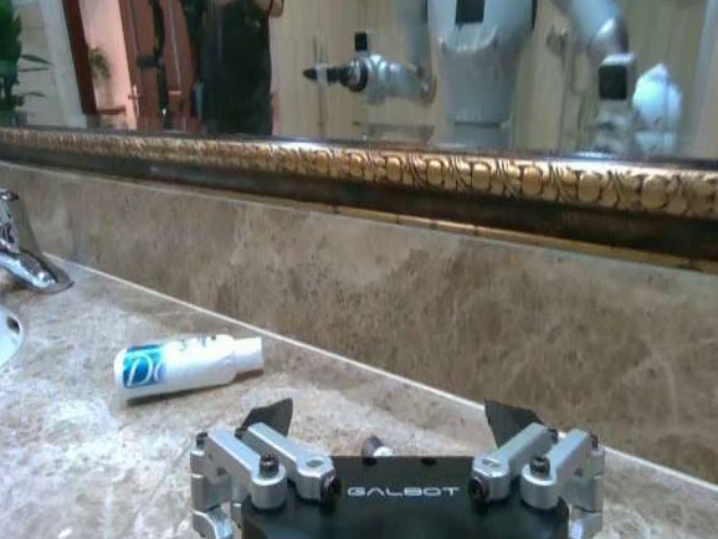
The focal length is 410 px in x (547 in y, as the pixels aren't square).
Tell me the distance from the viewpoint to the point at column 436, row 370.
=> around 38.0 cm
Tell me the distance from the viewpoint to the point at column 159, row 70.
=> around 153.4 cm
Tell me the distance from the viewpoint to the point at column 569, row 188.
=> around 28.8 cm
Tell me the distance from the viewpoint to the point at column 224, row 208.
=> around 49.7 cm
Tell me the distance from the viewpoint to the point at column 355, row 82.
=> around 107.9 cm
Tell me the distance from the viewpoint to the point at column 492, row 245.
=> around 33.4 cm
